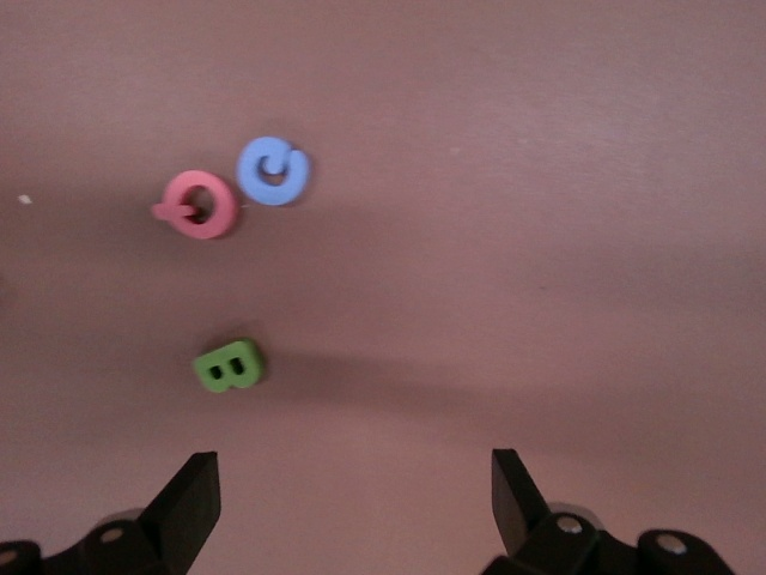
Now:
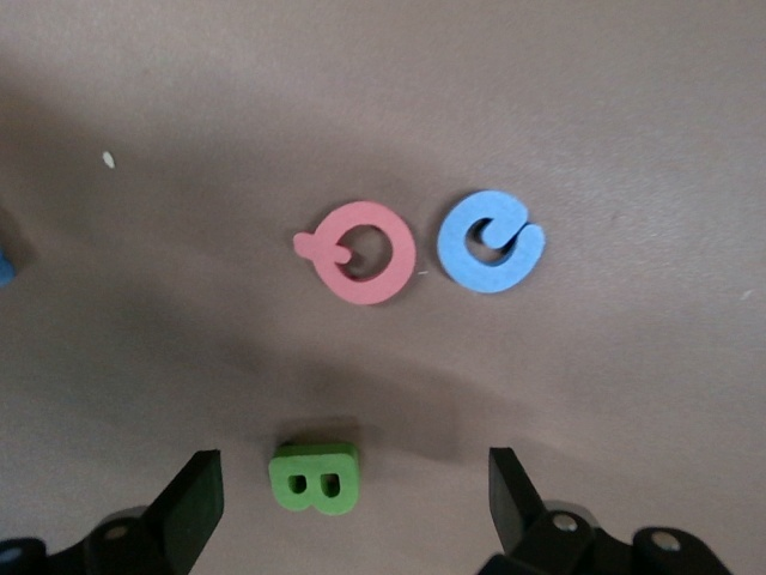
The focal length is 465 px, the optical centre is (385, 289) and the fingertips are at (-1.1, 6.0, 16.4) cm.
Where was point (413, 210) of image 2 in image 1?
[218, 166]
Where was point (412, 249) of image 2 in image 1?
[227, 192]
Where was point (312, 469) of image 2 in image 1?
[221, 359]
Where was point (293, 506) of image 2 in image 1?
[219, 388]
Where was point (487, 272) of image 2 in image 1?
[278, 190]
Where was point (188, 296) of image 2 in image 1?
[102, 271]
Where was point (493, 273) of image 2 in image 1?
[282, 190]
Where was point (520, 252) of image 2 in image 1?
[293, 171]
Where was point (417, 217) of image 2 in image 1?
[223, 170]
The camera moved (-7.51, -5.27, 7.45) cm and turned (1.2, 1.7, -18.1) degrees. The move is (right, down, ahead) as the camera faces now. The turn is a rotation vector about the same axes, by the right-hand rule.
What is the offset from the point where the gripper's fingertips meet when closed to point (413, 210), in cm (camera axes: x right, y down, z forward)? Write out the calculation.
In image 1: (218, 166)
Lens distortion: small
Without the rotation = (218, 166) rotated by (-1.2, -1.7, 18.1) degrees = (249, 127)
Parallax in x = 249 - 413 = -164 px
Pixels from centre = 249 - 385 = -136 px
Depth = (focal length * move right - pixels from centre * move ahead) / parallax = (465 * (-7.51) - (-136) * 7.45) / (-164) = (-3492.15 - (-1013.2)) / (-164) = -2478.95 / (-164) = 15.1 cm
Right of the camera = (x - centre x) * depth / focal length = (413 - 385) * 15.1 / 465 = 0.9 cm
Down from the camera = (y - centre y) * depth / focal length = (210 - 289) * 15.1 / 465 = -2.6 cm
From the fingertips = (right, down, depth) - fingertips = (0.9, -2.6, 15.1) - (-1.1, 6.0, 16.4) = (2.0, -8.6, -1.3) cm
Between the fingers? no
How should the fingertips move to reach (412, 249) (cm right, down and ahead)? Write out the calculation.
In image 1: (227, 192)
Lens distortion: small
Without the rotation = (227, 192) rotated by (-1.2, -1.7, 18.1) degrees = (249, 155)
Parallax in x = 249 - 412 = -163 px
Pixels from centre = 249 - 385 = -136 px
Depth = (focal length * move right - pixels from centre * move ahead) / parallax = (465 * (-7.51) - (-136) * 7.45) / (-163) = (-3492.15 - (-1013.2)) / (-163) = -2478.95 / (-163) = 15.2 cm
Right of the camera = (x - centre x) * depth / focal length = (412 - 385) * 15.2 / 465 = 0.9 cm
Down from the camera = (y - centre y) * depth / focal length = (249 - 289) * 15.2 / 465 = -1.3 cm
From the fingertips = (right, down, depth) - fingertips = (0.9, -1.3, 15.2) - (-1.1, 6.0, 16.4) = (2.0, -7.3, -1.2) cm
Between the fingers? no
